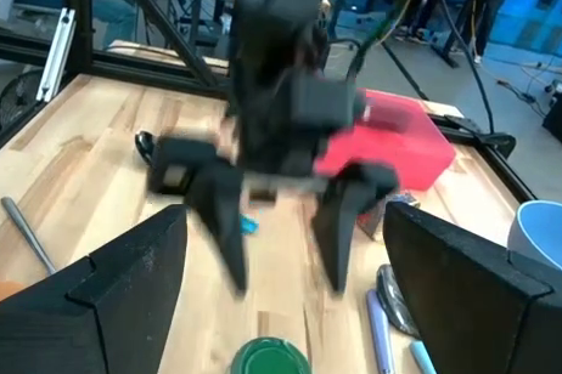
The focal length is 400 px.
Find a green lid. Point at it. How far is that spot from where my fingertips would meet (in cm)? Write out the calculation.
Where the fingertips would meet: pixel (295, 225), depth ≈ 10.9 cm
Green lid: pixel (268, 358), depth ≈ 21.1 cm
Ahead = object depth − fingertip depth = 21.1 − 10.9 = 10.2 cm
Right of the fingertips ≈ -0.4 cm
Down from the fingertips ≈ 8.9 cm
Straight-line distance = √(ahead² + right² + down²) = √(10.2² + (-0.4)² + 8.9²) = 13.5 cm
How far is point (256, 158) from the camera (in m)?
0.28
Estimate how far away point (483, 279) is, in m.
0.07
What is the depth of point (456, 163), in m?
0.67
